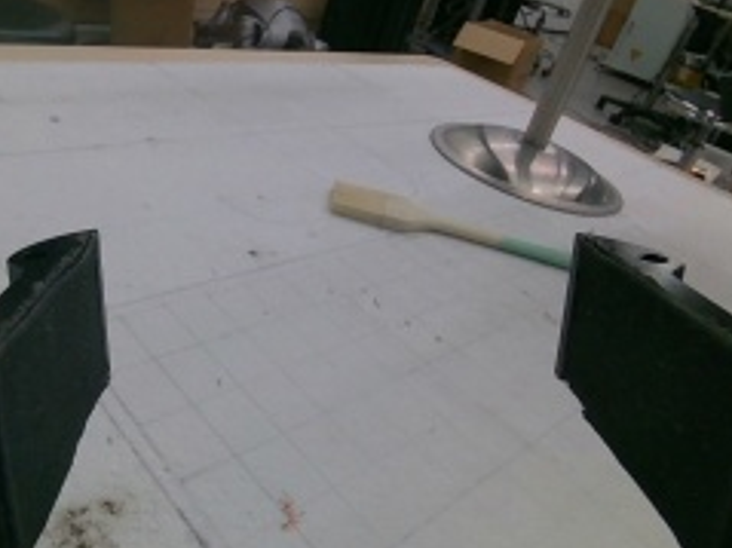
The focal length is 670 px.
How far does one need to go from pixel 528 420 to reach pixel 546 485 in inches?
1.20

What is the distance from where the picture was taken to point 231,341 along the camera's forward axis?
245mm

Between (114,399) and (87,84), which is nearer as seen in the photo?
(114,399)

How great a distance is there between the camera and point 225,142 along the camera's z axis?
1.301ft

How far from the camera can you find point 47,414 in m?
0.074

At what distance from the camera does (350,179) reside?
1.333 feet

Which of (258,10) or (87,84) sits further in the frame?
(258,10)

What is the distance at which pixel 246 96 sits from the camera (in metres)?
0.480

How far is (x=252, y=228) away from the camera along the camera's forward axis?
12.57 inches

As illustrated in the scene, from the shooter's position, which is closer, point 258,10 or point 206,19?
point 258,10

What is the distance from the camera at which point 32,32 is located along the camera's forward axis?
1066mm

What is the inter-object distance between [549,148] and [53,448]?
509 mm

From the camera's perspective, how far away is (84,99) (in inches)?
15.34

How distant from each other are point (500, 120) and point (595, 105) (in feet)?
10.889

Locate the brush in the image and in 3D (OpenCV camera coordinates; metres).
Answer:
(433, 218), at (0.037, -0.032, 0.385)

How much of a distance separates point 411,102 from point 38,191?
374 mm

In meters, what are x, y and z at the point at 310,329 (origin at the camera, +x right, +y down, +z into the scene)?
(-0.023, 0.022, 0.267)

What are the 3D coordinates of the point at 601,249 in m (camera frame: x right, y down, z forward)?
(0.033, -0.004, 0.100)
